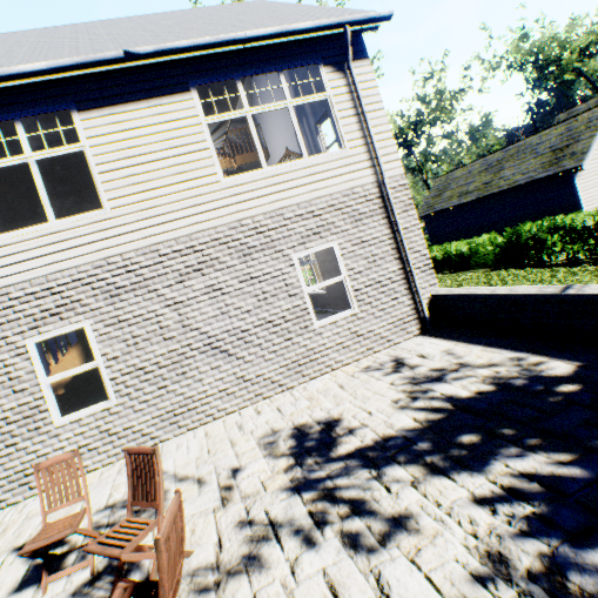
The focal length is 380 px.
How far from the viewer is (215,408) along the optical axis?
7218mm

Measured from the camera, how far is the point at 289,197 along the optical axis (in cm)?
762

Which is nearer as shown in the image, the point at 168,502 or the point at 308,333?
the point at 168,502

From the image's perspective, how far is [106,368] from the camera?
6588mm

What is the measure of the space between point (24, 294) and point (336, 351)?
5.90m

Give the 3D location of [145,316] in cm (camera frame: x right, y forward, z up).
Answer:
(-285, 678, -31)

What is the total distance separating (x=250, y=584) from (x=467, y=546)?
1776 mm

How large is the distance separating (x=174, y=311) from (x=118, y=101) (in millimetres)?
4041

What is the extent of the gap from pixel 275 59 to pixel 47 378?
7510 millimetres

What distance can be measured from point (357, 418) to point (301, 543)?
2251 mm

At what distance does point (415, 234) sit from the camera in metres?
8.57

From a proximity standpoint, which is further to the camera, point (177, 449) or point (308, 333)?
point (308, 333)

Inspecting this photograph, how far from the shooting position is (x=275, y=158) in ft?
48.4

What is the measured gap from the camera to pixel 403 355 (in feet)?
25.1

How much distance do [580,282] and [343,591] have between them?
409 inches

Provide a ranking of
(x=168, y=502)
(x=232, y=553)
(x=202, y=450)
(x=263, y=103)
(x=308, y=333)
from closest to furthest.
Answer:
(x=232, y=553) → (x=168, y=502) → (x=202, y=450) → (x=308, y=333) → (x=263, y=103)

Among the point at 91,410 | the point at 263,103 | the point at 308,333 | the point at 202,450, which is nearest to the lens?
the point at 202,450

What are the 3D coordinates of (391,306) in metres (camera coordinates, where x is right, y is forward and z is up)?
(2.00, 8.39, -0.13)

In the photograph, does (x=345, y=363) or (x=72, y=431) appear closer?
(x=72, y=431)

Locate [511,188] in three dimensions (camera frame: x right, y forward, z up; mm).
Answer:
(10658, 19439, 5622)

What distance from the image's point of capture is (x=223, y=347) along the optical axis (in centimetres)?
724

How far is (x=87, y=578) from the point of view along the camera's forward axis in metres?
3.93

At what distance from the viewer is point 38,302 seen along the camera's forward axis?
20.4 ft
